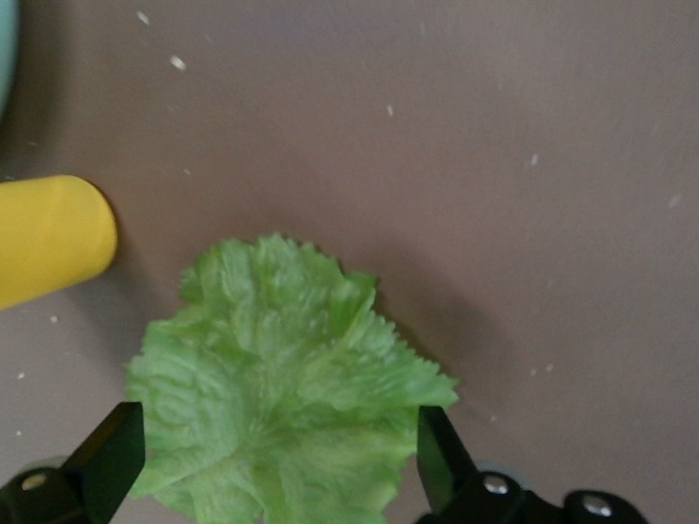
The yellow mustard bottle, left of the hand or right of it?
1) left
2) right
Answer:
1)
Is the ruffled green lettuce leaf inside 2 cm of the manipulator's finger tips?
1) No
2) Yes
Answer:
2)
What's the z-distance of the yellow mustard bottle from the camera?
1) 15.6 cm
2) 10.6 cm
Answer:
1)
